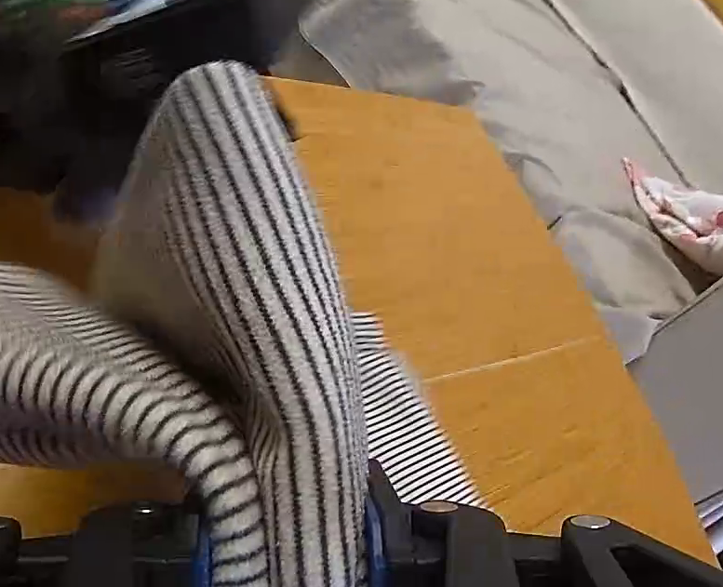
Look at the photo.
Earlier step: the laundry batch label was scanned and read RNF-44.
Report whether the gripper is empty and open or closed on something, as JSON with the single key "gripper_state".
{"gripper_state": "closed"}
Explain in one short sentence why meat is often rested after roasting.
Resting lets the juices redistribute so the meat stays moist when it is sliced.
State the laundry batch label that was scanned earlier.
RNF-44
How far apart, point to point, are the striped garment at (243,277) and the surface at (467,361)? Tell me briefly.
approx 0.372 m
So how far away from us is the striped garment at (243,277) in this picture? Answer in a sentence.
It's about 0.101 m away.
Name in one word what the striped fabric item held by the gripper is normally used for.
Clothing
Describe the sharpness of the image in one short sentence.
The image is somewhat soft, with blur in places such as the dark area at the upper left.
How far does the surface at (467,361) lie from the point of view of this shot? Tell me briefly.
About 0.459 m.
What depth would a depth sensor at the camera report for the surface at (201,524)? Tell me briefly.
Roughly 0.098 m from the viewpoint.
